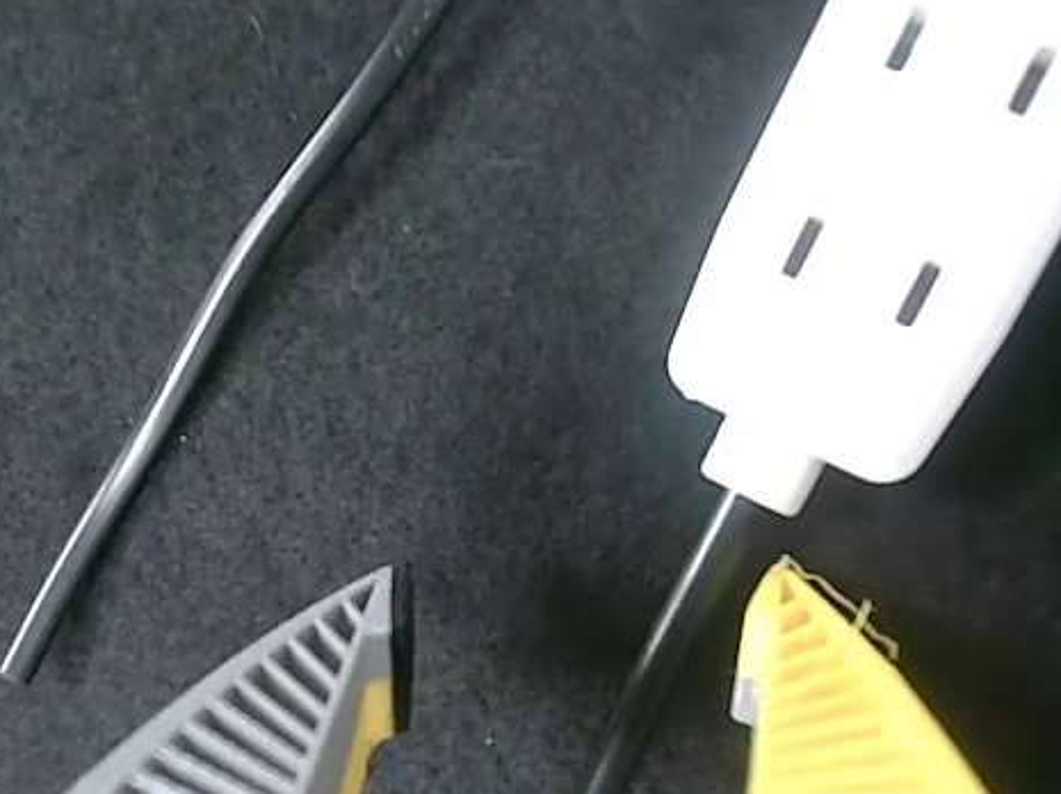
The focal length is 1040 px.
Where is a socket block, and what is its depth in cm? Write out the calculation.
Location: (913, 206)
Edge pixels: (748, 158), (1026, 296)
Size in pixels = √((1026 - 748)² + (296 - 158)²) = 310 px
Actual size ≈ 3.0 cm
Depth = focal length · actual size / size in pixels = 1040 · 3.0 / 310 = 10.1 cm
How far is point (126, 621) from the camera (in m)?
0.155
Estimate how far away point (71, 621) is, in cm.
15.9
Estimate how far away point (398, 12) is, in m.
0.140
